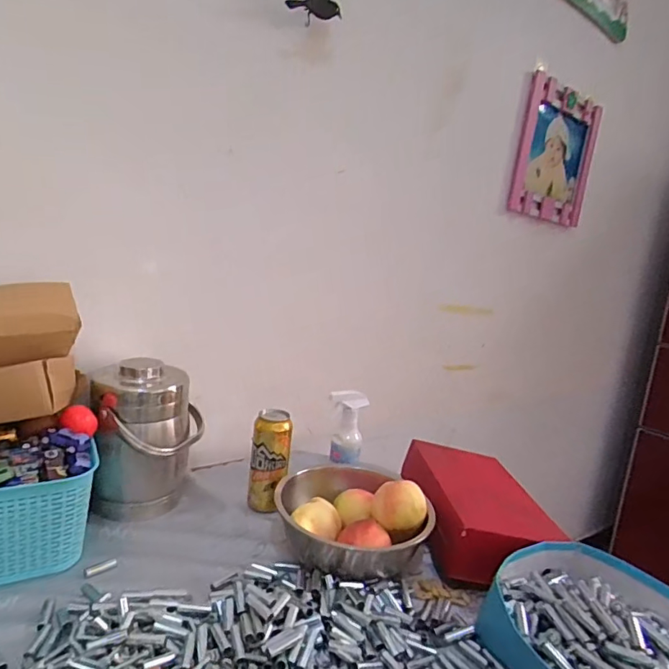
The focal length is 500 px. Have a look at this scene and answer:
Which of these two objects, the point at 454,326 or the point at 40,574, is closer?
the point at 40,574

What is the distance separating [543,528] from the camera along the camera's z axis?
0.741 m

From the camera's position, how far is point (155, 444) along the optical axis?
2.614 ft

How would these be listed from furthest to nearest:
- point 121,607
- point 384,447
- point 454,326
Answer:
point 454,326, point 384,447, point 121,607

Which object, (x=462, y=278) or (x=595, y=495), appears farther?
(x=595, y=495)

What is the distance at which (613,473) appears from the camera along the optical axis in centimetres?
214.0

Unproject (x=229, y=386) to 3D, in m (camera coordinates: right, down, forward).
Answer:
(-0.214, 0.107, 1.013)

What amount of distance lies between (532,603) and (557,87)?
1274 millimetres

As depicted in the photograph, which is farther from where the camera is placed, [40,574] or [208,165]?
[208,165]

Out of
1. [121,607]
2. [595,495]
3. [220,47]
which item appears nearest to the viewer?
[121,607]

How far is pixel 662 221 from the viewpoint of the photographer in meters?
1.775

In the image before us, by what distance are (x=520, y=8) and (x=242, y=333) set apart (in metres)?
1.064

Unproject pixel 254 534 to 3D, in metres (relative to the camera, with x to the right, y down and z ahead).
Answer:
(-0.126, 0.313, 0.777)

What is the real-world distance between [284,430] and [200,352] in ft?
0.898

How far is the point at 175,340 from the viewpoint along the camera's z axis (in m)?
0.971

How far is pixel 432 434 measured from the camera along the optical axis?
1434 mm

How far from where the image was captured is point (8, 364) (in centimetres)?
63.8

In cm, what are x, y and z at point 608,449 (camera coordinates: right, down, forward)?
(115.7, 48.4, 209.1)

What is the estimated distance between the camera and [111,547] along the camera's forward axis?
2.329ft

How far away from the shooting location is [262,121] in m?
0.946

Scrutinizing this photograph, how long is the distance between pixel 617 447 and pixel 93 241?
2.118m

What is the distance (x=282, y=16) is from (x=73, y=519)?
0.854 meters

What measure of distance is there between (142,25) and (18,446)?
686 mm
